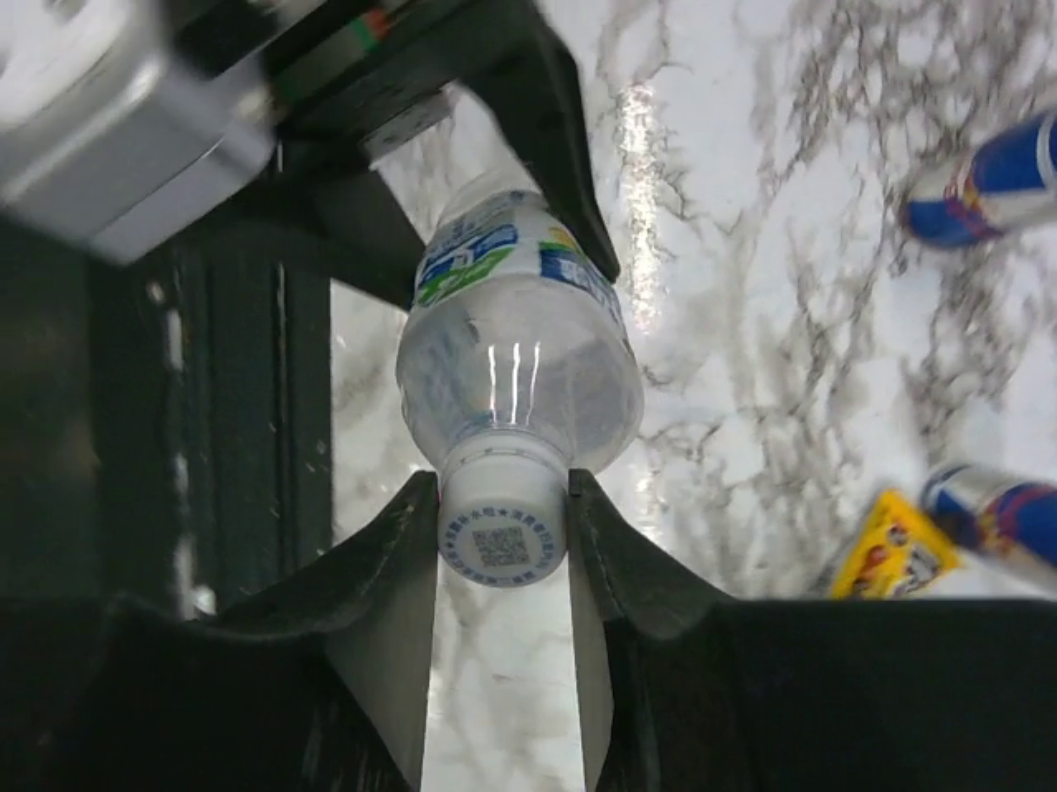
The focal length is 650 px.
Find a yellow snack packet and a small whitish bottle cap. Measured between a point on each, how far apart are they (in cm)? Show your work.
Yellow snack packet: at (900, 551), depth ≈ 37.7 cm
Small whitish bottle cap: at (501, 528), depth ≈ 13.4 cm
Offset in the image plane ≈ 23.1 cm
Depth offset = 37.7 − 13.4 = 24.3 cm
Total distance = √(offset in the image plane² + depth offset²) = √(23.1² + 24.3²) = 33.5 cm
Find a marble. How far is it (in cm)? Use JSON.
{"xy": [823, 355], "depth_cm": 39.9}
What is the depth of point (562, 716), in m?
0.423
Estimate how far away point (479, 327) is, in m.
0.166
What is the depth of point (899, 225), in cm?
39.2
